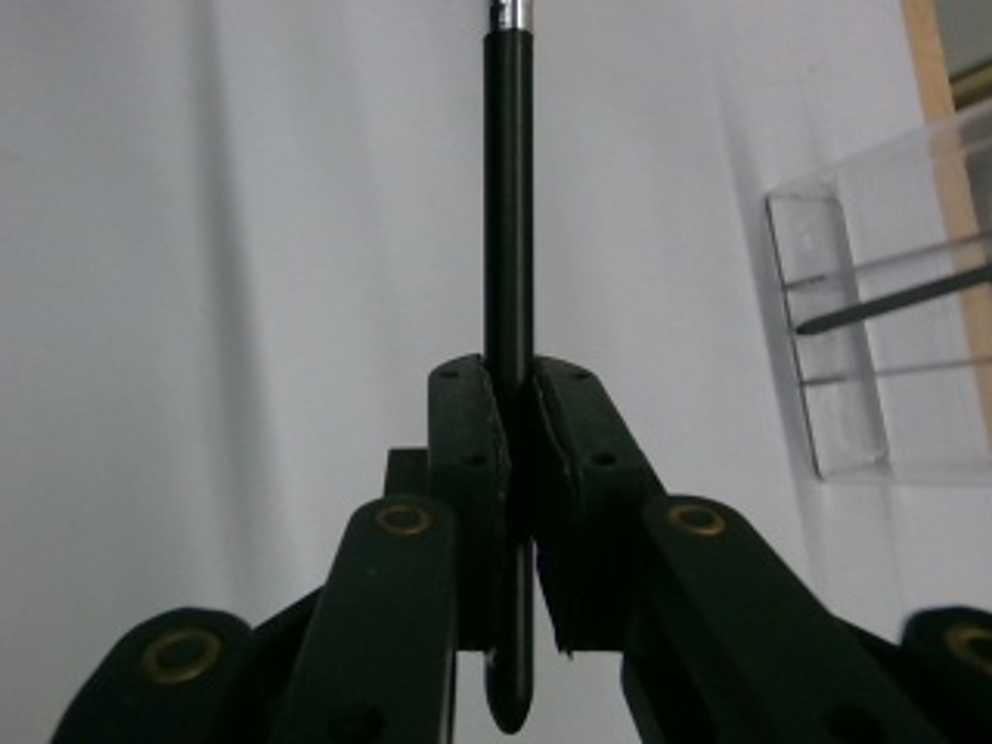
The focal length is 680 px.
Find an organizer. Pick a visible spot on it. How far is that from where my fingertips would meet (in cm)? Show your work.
Where the fingertips would meet: pixel (501, 410), depth ≈ 11.2 cm
Organizer: pixel (940, 237), depth ≈ 23.2 cm
Ahead = object depth - fingertip depth = 23.2 - 11.2 = 12.0 cm
Right of the fingertips ≈ 16.2 cm
Down from the fingertips ≈ -5.3 cm
Distance = √(ahead² + right² + down²) = √(12.0² + 16.2² + (-5.3)²) = 20.8 cm
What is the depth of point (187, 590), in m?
0.160
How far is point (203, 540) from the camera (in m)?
0.163
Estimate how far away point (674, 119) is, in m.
0.271
